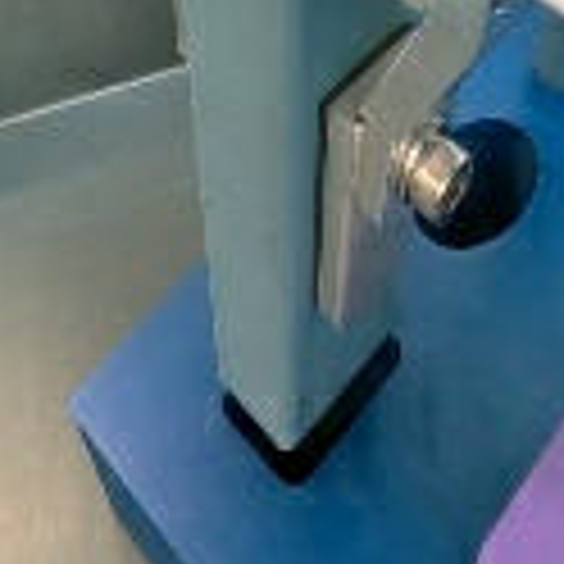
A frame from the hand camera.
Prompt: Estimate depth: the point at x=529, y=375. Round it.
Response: approx. 18 cm

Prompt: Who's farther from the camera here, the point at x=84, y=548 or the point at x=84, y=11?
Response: the point at x=84, y=11

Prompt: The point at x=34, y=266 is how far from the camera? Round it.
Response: approx. 27 cm

